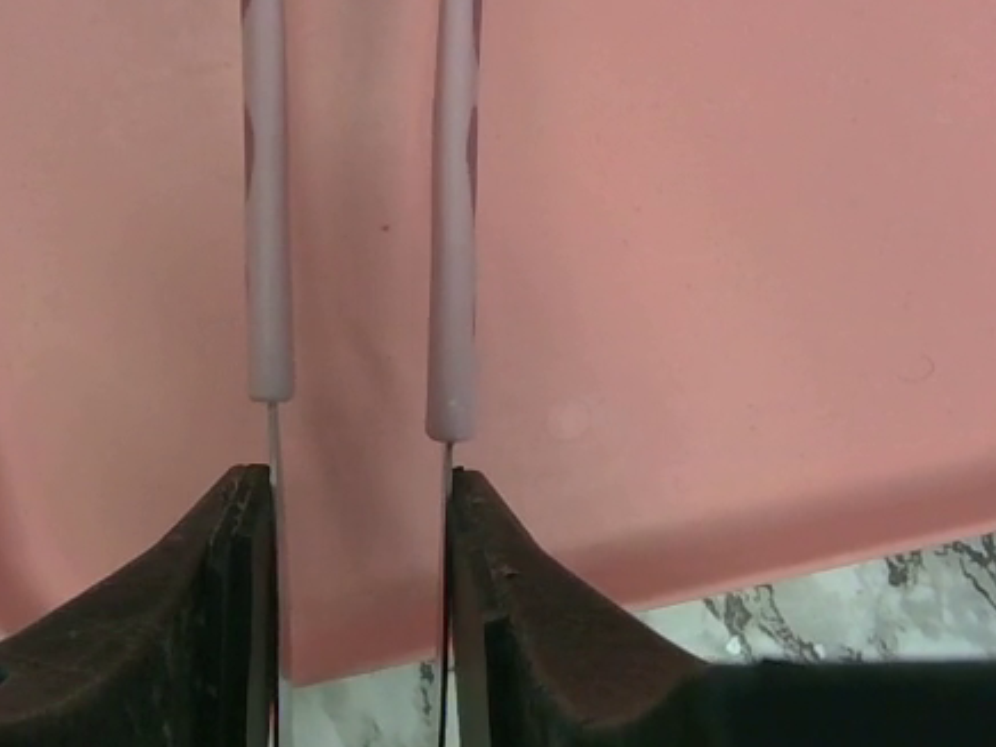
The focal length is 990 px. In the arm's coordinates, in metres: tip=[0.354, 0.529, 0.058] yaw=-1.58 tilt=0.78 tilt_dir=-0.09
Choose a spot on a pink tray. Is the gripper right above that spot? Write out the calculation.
Pink tray: at (832, 275)
Going straight down, the gripper lands at: (357, 446)
Offset right in the picture ≈ 0.088 m
Offset up in the picture ≈ 0.030 m
Picture right, in the arm's axes = (cos(yaw), sin(yaw)) = (cos(-1.58), sin(-1.58)) = (-0.009, -1.000)
Picture up, in the arm's axes = (-sin(yaw), cos(yaw)) = (1.000, -0.009)
Move = offset right × picture right + offset up × picture up = 0.088 × (-0.009, -1.000) + 0.030 × (1.000, -0.009) = (0.029, -0.088) m
Target = tip + move = (0.354, 0.529) + (0.029, -0.088) = (0.383, 0.441) m
Length of the move = √(0.029² + (-0.088)²) = 0.093 m
Lined up (within 0.02 m)? 0.093 ≥ 0.02, so no
